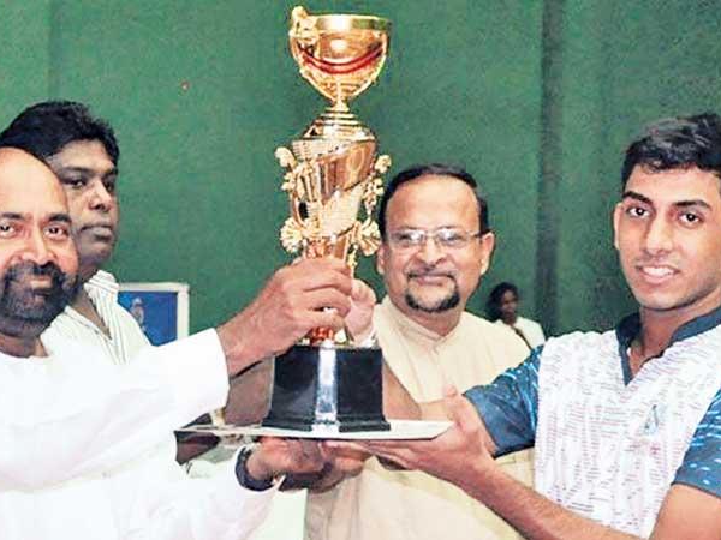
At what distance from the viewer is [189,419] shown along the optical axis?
2.92 meters

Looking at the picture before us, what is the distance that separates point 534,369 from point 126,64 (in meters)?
5.18

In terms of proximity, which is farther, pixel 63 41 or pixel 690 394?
pixel 63 41

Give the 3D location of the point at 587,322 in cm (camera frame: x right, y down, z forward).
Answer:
(131, 30, 973)

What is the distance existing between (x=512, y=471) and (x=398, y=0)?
556 cm

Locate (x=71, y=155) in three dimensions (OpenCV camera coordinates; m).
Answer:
(-0.67, -0.27, 3.94)

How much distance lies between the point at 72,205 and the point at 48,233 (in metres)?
0.80

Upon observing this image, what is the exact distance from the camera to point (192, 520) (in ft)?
10.5

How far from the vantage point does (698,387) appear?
9.52 feet

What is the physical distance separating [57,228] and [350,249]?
1.95 feet

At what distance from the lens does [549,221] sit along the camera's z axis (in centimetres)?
962

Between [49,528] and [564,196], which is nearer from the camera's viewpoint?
[49,528]

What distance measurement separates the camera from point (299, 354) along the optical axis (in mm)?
3208

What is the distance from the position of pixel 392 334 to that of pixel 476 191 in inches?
18.6

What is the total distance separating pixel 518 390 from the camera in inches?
126

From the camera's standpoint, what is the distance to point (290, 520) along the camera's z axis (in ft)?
14.5

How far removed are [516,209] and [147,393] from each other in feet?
22.7

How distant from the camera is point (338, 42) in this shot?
331cm

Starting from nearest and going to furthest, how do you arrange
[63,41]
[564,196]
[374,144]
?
[374,144] → [63,41] → [564,196]

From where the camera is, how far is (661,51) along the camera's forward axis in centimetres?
1016

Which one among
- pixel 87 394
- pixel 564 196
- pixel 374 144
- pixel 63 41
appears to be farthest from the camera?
pixel 564 196

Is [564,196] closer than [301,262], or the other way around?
[301,262]

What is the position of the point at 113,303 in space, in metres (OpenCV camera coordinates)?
(-0.59, 0.08, 4.01)
